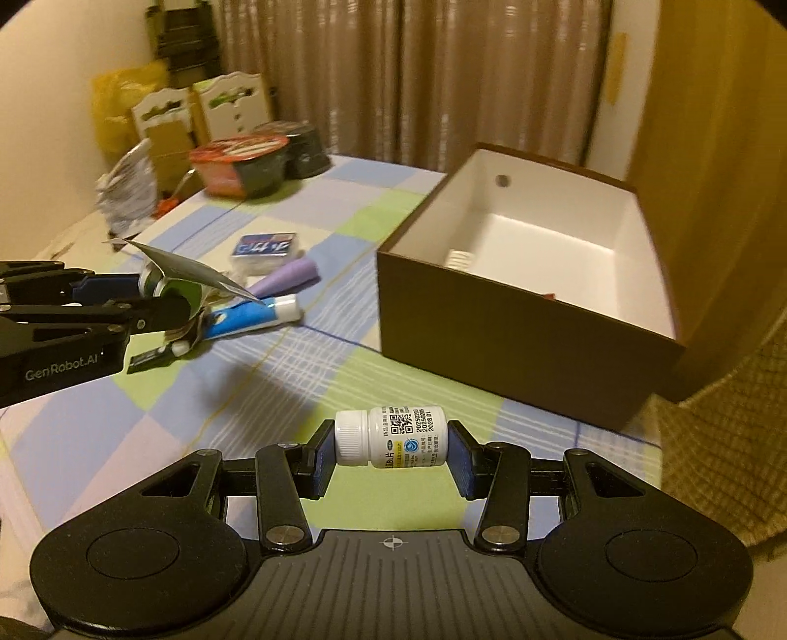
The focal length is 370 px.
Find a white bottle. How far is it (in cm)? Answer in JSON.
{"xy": [386, 436], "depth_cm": 13.1}
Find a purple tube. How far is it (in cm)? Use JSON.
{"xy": [301, 270], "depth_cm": 41.0}
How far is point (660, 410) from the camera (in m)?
0.67
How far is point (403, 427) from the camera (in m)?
0.13
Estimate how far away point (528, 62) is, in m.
1.02
